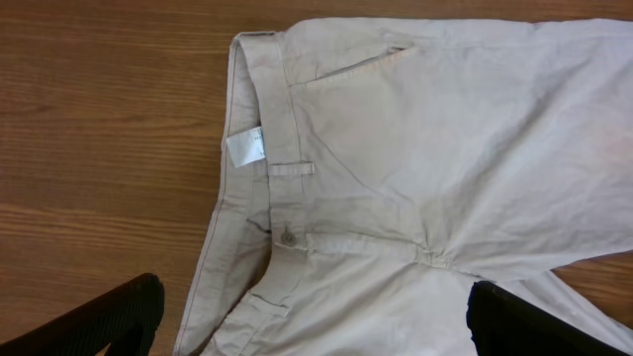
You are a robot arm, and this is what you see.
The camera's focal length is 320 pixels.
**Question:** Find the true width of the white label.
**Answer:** Somewhere near 4.1 cm.

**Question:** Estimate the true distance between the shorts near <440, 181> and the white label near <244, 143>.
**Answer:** It's about 24.2 cm.

